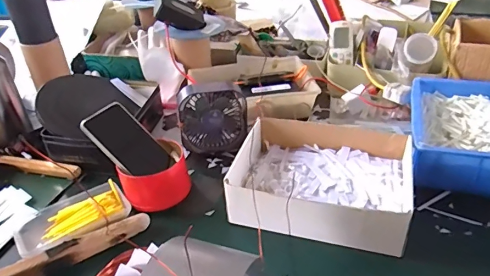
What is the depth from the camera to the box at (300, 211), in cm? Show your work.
Edges: (223, 178), (412, 215)
Actual size across the line of sight ≈ 28.1 cm
Size in pixels = √((412 - 223)² + (215 - 178)²) = 193 px
Focal length ≈ 420 px
Depth = focal length × actual size / size in pixels = 420 × 28.1 / 193 = 61.2 cm
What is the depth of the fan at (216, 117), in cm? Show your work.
Edges: (213, 82), (213, 153)
Actual size across the line of sight ≈ 12.5 cm
Size in pixels = 153 - 82 = 71 px
Depth = focal length × actual size / size in pixels = 420 × 12.5 / 71 = 73.9 cm
